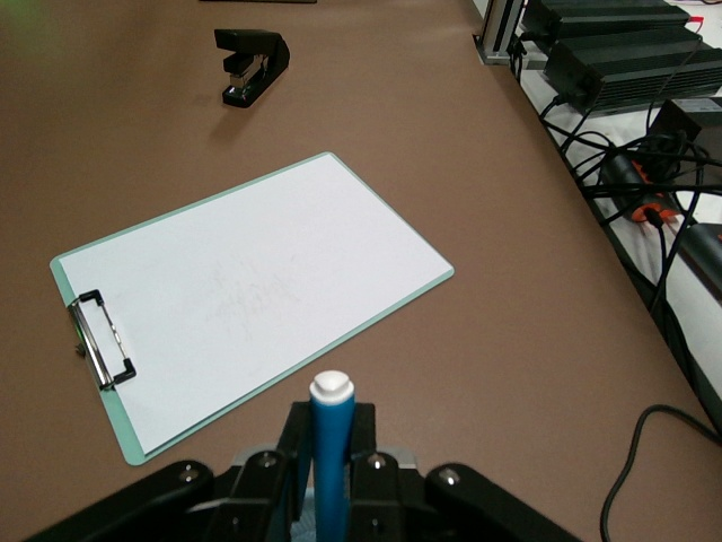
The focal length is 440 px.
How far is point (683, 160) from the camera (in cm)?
43.8
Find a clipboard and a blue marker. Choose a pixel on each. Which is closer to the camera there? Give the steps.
Clipboard: at (199, 305), depth ≈ 37.5 cm
Blue marker: at (332, 388), depth ≈ 13.8 cm
Depths: 13.8 < 37.5
Answer: blue marker
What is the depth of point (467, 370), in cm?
35.6
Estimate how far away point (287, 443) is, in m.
0.130
